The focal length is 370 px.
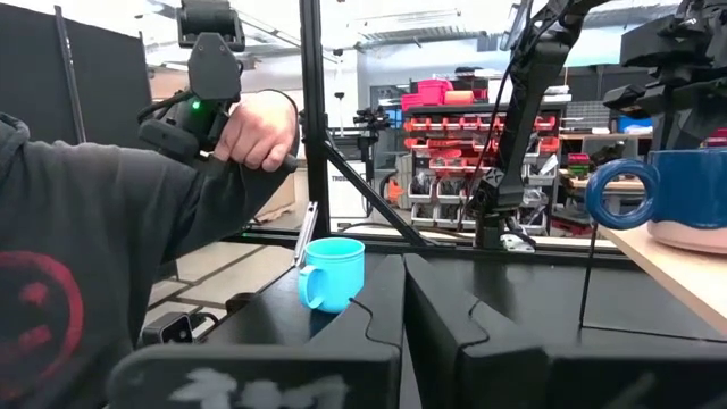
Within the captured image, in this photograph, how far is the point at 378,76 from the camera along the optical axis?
16.218ft

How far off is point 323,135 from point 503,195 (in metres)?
0.382

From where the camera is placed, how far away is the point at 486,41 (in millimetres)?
4563

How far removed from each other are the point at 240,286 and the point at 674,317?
2639 millimetres

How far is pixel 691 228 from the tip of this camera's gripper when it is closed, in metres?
0.321

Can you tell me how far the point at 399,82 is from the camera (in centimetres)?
491.5

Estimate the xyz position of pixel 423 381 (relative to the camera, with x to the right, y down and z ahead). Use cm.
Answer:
(1.3, 3.8, 8.1)

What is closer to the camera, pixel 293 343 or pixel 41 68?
pixel 293 343

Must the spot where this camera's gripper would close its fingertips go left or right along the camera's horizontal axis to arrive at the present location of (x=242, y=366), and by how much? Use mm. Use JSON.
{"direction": "left", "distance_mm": 22}

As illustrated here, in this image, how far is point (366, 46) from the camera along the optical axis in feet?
15.995

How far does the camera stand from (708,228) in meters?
0.290

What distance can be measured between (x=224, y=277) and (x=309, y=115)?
8.077 feet

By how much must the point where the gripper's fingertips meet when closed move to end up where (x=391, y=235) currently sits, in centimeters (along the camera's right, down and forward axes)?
(4.8, 4.4, 71.6)

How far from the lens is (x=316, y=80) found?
0.755 meters

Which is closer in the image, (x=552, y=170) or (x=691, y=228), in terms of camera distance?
(x=691, y=228)

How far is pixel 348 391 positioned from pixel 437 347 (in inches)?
1.59

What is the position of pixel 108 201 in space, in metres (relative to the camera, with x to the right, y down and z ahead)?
(-0.298, -0.007, 0.422)

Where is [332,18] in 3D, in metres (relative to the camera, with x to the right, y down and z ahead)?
(-0.420, -2.424, 4.693)

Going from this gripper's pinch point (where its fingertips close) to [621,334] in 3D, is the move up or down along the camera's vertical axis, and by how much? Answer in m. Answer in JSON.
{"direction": "down", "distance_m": 0.141}

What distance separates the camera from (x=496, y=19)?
4.515 metres

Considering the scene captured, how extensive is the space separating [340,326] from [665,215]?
0.369 m

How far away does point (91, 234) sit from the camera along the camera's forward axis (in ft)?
1.326

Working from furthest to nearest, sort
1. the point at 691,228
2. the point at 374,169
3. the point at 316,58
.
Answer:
the point at 374,169 → the point at 316,58 → the point at 691,228

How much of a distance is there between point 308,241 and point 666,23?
634mm

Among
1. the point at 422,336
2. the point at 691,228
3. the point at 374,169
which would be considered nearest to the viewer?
the point at 422,336

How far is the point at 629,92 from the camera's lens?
1.387 feet

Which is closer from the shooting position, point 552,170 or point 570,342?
point 570,342
